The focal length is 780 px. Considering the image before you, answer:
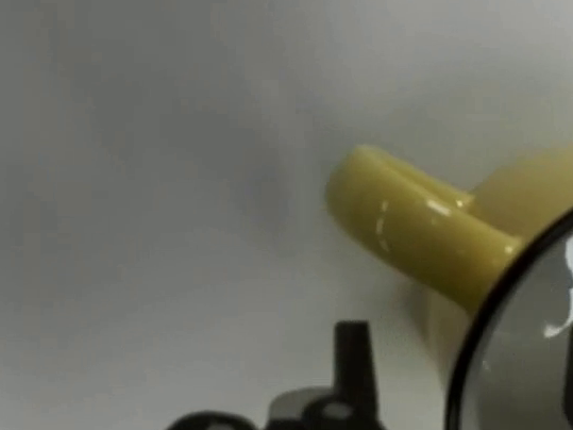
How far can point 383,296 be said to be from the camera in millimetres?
222

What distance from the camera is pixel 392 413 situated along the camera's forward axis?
229 mm

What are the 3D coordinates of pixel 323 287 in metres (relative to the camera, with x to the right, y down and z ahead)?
(0.011, 0.021, 0.222)

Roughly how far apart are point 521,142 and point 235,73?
0.079 m

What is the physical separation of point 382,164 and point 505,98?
4.0 cm

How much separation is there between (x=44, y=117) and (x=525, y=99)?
129 millimetres

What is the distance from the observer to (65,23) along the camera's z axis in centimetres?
21.2

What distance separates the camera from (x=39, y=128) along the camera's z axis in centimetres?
21.8

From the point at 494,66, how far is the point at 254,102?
64 millimetres

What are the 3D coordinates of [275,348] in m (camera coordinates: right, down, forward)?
(-0.003, 0.039, 0.227)

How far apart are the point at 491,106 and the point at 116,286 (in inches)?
4.57

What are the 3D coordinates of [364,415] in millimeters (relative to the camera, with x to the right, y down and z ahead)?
(13, 32, 123)

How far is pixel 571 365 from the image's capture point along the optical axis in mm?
164

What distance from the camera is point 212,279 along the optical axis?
22.4 centimetres

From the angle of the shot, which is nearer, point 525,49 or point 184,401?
point 525,49

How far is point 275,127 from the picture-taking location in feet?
0.701

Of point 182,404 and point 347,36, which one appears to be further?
point 182,404

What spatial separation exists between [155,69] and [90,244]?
0.052 metres

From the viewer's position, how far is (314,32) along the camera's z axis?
0.208 metres

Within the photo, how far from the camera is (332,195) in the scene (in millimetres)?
209
